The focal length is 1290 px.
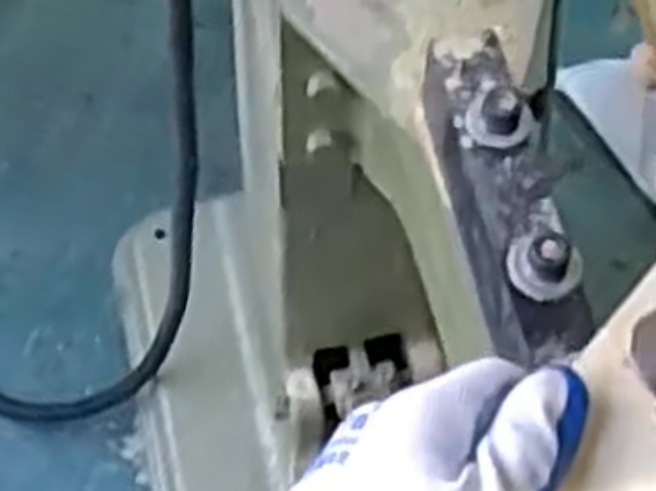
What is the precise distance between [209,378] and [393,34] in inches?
31.26

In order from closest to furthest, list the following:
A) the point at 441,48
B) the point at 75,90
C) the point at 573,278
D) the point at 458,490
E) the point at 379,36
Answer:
the point at 458,490
the point at 573,278
the point at 441,48
the point at 379,36
the point at 75,90

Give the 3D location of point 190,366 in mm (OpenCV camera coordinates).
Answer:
(-155, 136, 1449)

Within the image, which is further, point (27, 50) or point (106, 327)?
point (27, 50)

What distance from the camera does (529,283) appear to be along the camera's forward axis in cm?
58.7

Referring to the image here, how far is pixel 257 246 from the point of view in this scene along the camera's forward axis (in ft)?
4.796

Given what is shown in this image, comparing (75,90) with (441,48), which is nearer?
(441,48)

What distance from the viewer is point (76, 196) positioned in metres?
1.622

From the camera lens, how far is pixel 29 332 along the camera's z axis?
60.06 inches

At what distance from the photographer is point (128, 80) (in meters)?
1.719

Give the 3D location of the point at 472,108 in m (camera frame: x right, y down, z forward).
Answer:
(0.070, -0.066, 0.626)

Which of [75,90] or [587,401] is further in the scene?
[75,90]

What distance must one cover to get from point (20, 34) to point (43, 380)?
1.700 ft

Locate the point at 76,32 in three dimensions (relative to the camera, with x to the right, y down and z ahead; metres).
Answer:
(-0.346, -0.293, 1.747)

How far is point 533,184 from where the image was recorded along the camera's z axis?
1.996 feet

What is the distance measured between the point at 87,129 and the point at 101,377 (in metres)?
0.357

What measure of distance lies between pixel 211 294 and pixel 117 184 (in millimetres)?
258

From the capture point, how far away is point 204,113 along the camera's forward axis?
144.4 centimetres

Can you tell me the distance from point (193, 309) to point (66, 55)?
482 millimetres

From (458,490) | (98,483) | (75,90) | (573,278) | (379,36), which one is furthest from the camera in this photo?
(75,90)

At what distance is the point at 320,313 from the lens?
1167mm

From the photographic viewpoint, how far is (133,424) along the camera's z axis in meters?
1.475

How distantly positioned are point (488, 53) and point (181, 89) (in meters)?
0.440
